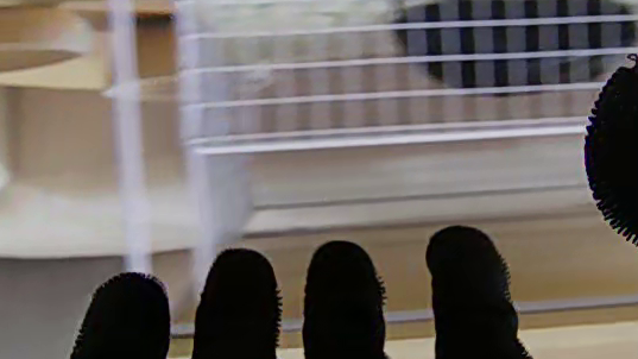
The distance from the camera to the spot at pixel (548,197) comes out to 19.2 inches.
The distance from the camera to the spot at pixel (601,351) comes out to 18.8 inches.
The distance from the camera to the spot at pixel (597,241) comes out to 19.3 inches.
